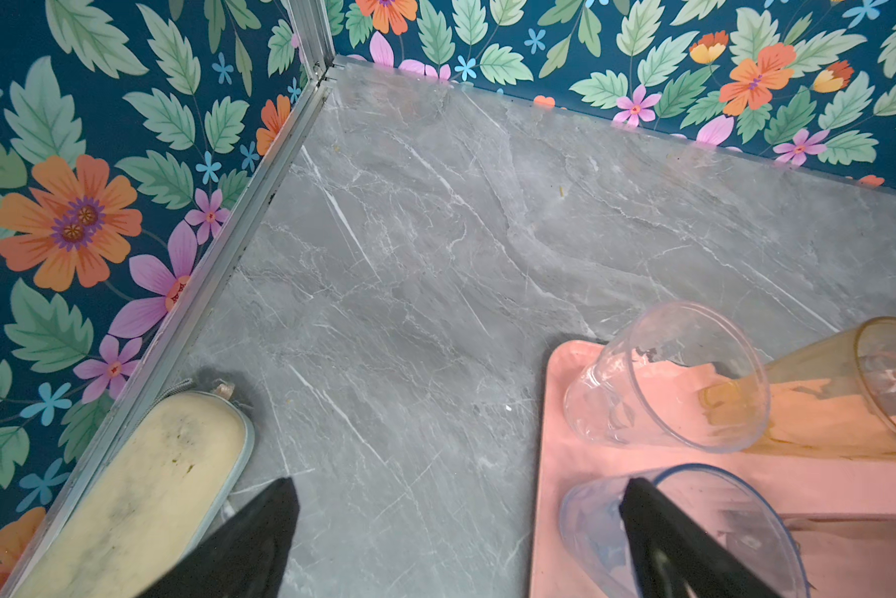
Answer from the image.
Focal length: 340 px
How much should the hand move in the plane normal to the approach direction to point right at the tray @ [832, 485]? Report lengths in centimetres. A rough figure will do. It's 34 cm to the right and 19 cm down in the gripper's frame.
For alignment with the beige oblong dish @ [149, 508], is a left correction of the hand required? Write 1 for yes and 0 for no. 1
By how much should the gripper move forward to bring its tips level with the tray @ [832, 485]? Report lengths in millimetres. Looks like 147 mm.
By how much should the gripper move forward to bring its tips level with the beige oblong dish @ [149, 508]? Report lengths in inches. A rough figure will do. 3 in more.
